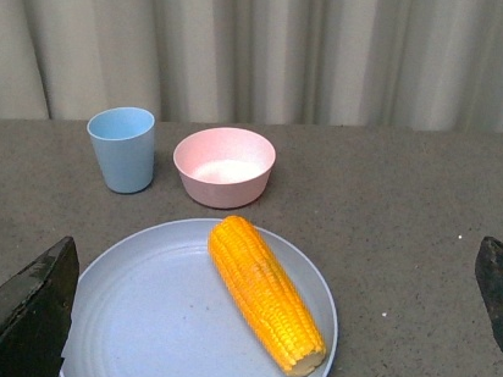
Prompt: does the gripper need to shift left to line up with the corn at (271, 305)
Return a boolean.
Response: false

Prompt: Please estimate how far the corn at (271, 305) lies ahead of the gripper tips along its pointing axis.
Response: Looks like 7.4 in.

